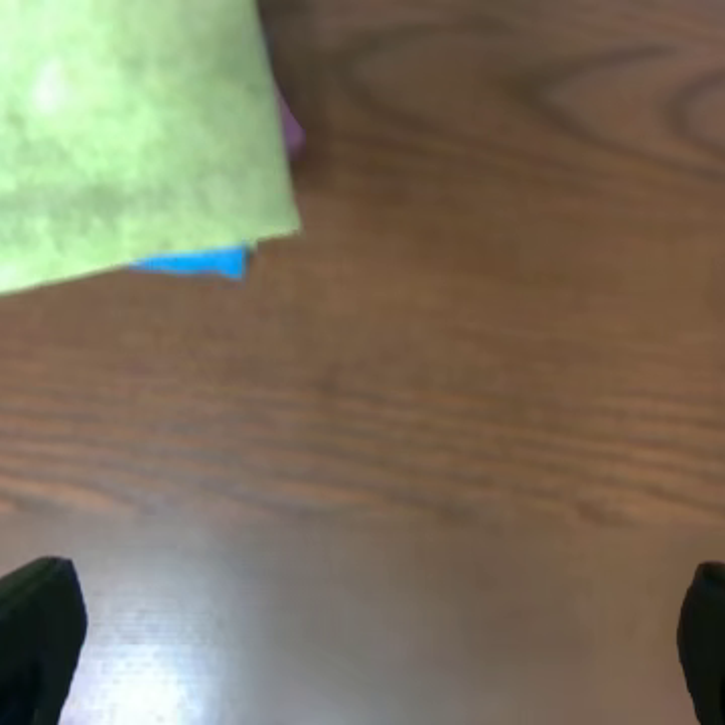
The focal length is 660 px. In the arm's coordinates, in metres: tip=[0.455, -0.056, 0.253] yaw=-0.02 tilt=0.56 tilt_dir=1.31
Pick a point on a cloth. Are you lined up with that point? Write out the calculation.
Cloth: pixel (85, 150)
Where the gripper would land: (298, 465)
Error right in the image ≈ -0.092 m
Error up in the image ≈ 0.131 m
Image right, in the arm's axes = (cos(yaw), sin(yaw)) = (cos(-0.02), sin(-0.02)) = (1.000, -0.020)
Image up, in the arm's axes = (-sin(yaw), cos(yaw)) = (0.020, 1.000)
Move = error right · image right + error up · image up = -0.092 · (1.000, -0.020) + 0.131 · (0.020, 1.000) = (-0.089, 0.133) m
Goal = tip + move = (0.455, -0.056) + (-0.089, 0.133) = (0.366, 0.077) m
Distance to move = √((-0.089)² + 0.133²) = 0.160 m
Lined up (within 0.02 m)? 0.160 ≥ 0.02, so no
